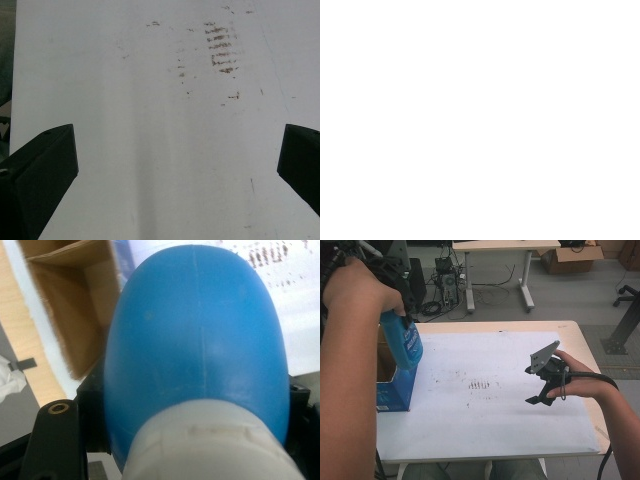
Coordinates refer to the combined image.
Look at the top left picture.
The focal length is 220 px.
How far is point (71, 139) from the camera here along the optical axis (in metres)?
0.089

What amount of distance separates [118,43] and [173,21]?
0.075 metres

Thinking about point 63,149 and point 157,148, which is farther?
point 157,148

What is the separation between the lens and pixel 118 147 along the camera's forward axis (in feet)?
0.728

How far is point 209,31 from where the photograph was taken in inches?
10.63

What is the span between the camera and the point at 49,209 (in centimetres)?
7.3

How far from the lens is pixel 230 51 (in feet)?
0.869

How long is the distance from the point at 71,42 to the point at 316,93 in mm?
296

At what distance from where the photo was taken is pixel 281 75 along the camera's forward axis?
26.3 centimetres

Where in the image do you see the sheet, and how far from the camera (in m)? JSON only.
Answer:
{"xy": [146, 124], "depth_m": 0.231}

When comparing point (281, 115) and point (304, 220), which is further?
point (281, 115)

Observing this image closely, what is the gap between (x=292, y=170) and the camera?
90mm

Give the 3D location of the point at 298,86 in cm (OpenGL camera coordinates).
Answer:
(16.6, 4.0, -26.1)

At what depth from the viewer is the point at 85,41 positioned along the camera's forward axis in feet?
0.821

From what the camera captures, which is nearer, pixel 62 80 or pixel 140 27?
pixel 62 80

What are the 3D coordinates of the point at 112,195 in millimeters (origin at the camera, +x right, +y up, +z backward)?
(-46, -73, -209)

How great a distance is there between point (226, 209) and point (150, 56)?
184 mm

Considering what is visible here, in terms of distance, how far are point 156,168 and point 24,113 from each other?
14.7 cm
